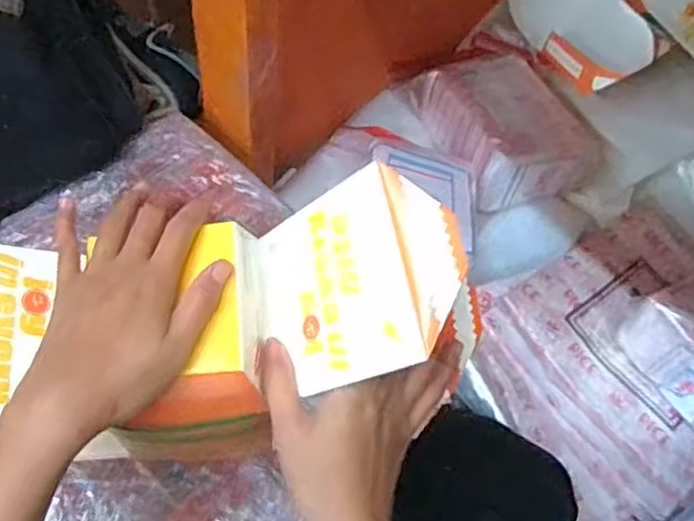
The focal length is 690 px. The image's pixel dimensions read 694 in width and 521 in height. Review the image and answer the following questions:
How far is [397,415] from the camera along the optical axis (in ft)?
1.279

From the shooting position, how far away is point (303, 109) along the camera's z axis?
811 mm

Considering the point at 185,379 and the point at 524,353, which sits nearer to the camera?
the point at 185,379

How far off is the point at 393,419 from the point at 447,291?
0.279 ft

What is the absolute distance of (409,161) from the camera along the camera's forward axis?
0.813 m

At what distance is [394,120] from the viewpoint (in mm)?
910

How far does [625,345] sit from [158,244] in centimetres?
57.6

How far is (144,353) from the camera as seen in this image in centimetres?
33.1

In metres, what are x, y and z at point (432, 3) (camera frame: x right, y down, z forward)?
(0.101, -0.314, 0.882)

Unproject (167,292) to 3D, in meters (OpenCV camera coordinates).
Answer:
(-0.096, 0.017, 0.359)

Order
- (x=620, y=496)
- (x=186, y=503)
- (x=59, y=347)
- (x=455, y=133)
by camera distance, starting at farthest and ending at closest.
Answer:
1. (x=455, y=133)
2. (x=620, y=496)
3. (x=186, y=503)
4. (x=59, y=347)

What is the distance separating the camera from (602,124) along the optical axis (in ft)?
3.022

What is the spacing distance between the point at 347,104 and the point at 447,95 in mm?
119

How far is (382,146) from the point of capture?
799mm

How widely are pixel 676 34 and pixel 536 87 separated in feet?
0.623

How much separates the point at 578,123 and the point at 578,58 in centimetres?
8.5

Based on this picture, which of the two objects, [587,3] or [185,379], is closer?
[185,379]

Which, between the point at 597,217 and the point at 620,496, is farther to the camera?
the point at 597,217

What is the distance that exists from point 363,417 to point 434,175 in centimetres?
47.9

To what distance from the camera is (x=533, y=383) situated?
71.7cm

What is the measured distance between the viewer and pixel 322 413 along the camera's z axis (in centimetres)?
37.1

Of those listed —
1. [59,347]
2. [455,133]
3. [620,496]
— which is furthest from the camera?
[455,133]

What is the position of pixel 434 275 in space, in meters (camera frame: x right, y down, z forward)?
(0.042, 0.008, 0.351)
